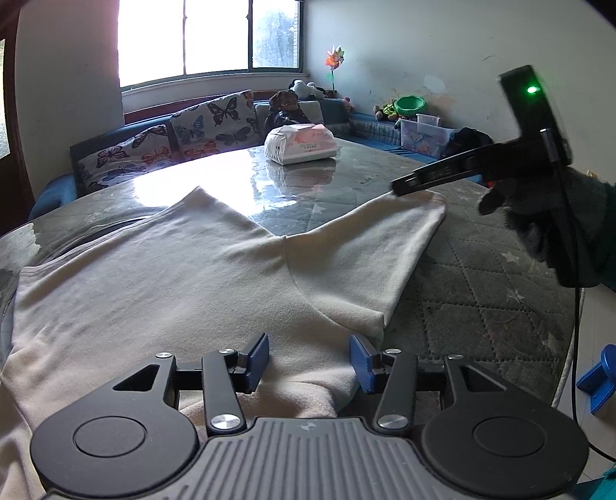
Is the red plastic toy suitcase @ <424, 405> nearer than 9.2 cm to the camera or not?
No red plastic toy suitcase in this image.
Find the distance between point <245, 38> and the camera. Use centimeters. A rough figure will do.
216
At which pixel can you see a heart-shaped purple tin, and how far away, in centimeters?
Not in view.
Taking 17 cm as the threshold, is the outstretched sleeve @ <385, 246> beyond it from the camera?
Yes.
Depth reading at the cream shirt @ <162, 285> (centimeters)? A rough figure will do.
22
